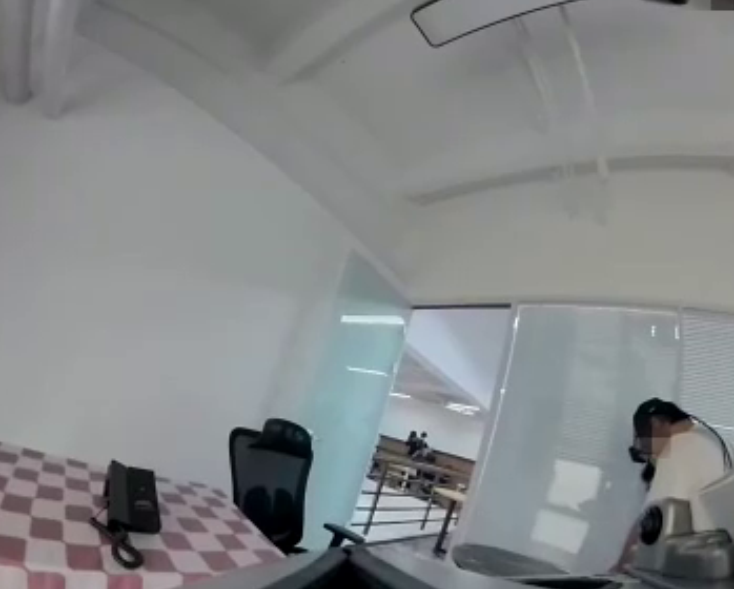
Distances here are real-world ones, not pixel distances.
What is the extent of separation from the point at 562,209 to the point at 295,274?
209.3 centimetres

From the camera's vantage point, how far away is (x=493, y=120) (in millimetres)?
2364

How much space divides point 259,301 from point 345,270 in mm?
727

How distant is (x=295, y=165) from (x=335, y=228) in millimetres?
521

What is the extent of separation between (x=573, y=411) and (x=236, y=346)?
2063 mm

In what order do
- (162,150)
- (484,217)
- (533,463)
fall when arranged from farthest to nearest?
(484,217) > (533,463) > (162,150)

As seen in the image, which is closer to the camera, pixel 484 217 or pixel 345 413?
pixel 345 413

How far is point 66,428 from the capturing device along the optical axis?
96.8 centimetres

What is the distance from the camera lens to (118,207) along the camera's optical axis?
51.27 inches

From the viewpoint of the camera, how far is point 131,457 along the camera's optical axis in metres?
1.15

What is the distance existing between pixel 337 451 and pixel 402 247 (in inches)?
78.38

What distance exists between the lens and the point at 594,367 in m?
1.76

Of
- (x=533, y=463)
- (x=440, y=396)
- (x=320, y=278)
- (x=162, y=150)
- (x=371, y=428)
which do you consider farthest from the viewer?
(x=440, y=396)

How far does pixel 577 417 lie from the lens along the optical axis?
1666mm

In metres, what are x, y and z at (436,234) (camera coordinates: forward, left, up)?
(3.037, -0.639, 0.567)

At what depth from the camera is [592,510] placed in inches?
52.37

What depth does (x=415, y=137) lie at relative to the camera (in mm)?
2732

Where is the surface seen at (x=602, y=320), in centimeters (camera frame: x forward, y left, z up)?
(187.4, -154.5, -8.7)

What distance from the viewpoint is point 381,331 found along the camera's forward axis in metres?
2.57

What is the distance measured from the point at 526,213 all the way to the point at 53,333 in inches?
123.96

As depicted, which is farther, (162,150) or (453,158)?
(453,158)

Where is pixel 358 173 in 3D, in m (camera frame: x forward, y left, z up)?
(2.791, 0.064, 1.040)

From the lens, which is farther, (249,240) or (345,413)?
(345,413)
